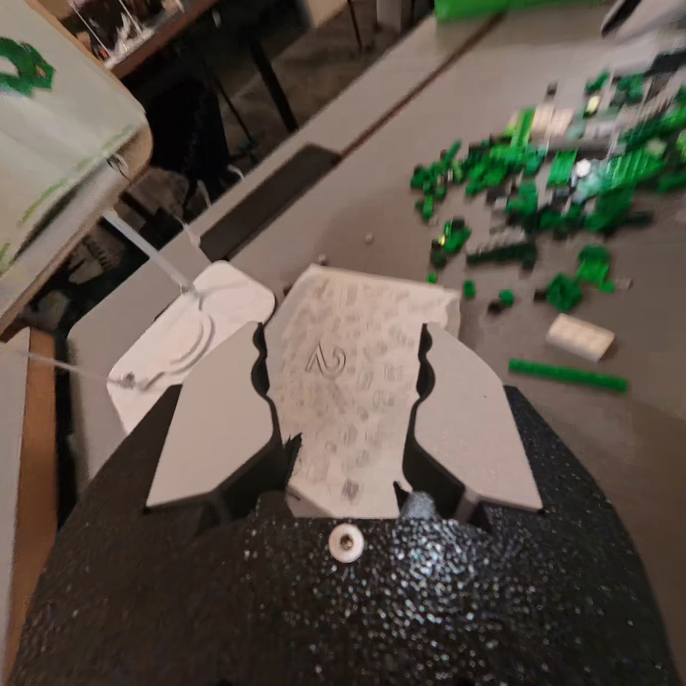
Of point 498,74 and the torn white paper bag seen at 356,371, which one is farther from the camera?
Point 498,74.
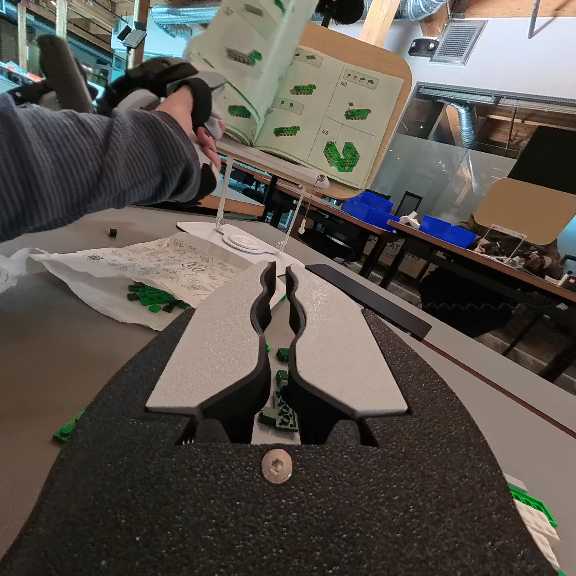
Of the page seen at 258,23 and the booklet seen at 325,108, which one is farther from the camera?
The booklet.
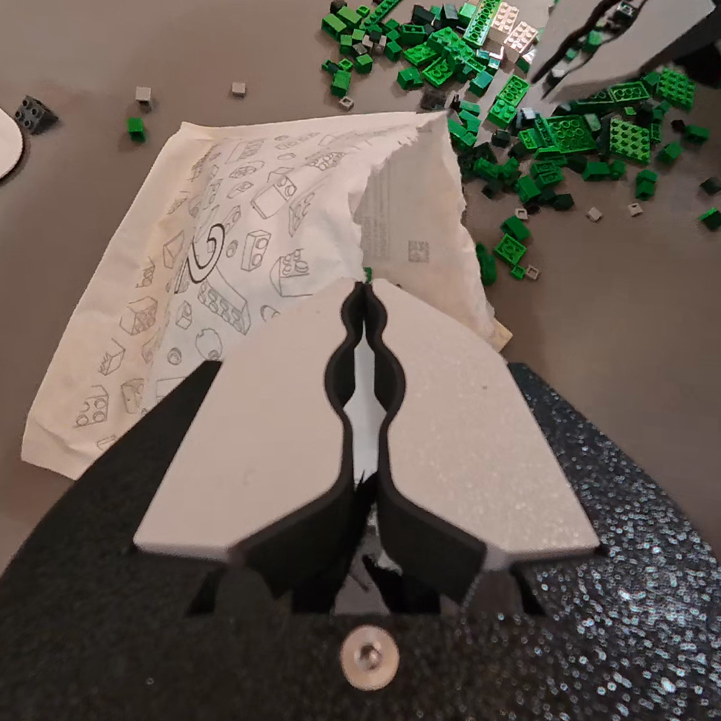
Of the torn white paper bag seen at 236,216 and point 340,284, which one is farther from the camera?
The torn white paper bag seen at 236,216.
